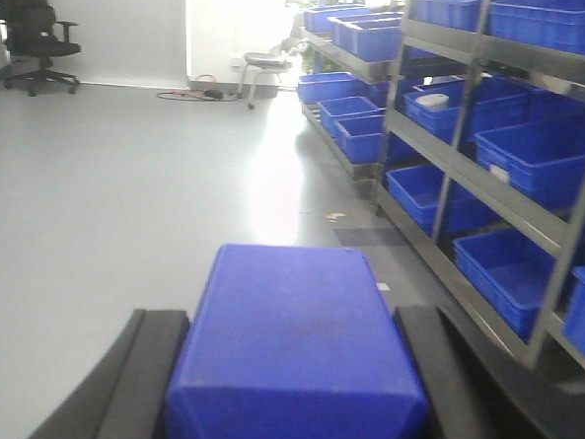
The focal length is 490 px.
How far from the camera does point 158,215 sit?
7.594 feet

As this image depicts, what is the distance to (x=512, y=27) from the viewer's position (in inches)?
59.16

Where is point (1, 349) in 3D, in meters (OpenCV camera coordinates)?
(-0.850, 0.381, 1.442)

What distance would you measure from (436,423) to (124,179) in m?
2.79

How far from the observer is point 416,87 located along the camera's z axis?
2285 millimetres

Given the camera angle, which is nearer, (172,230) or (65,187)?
(172,230)

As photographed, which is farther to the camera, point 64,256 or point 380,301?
point 64,256

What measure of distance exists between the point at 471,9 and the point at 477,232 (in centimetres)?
86.9

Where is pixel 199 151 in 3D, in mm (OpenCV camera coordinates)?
(-614, -451, 3211)

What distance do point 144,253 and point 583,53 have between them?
1645 millimetres

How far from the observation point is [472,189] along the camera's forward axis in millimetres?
1734

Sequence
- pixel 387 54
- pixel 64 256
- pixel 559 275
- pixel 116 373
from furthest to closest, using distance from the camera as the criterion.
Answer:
pixel 387 54 > pixel 64 256 > pixel 559 275 > pixel 116 373

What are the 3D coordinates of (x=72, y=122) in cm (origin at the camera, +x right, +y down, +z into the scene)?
(-160.1, -70.5, 354.7)

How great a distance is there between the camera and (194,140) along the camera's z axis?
342.2 centimetres

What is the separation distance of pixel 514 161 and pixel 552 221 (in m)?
0.24

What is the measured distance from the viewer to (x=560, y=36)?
51.43 inches

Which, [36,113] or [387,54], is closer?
[387,54]

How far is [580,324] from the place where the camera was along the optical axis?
4.194ft

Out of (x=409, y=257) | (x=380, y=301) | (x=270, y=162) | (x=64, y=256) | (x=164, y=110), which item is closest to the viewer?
(x=380, y=301)

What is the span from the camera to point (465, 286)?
1798 millimetres

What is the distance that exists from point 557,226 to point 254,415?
1.47 m

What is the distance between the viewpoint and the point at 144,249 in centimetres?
202.4

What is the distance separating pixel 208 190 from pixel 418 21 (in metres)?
1.33
